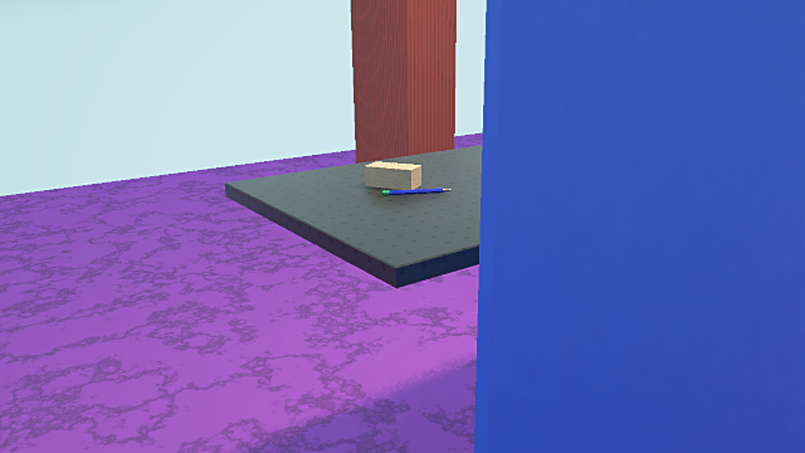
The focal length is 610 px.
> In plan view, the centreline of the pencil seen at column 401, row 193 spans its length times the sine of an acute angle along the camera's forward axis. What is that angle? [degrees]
9
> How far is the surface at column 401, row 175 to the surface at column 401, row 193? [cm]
4.4
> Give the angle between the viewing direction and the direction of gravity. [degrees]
73
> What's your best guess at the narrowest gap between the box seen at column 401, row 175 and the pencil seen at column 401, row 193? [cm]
1.8
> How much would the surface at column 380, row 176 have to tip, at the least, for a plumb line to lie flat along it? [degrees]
0
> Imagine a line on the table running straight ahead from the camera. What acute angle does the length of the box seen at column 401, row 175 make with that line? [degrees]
64
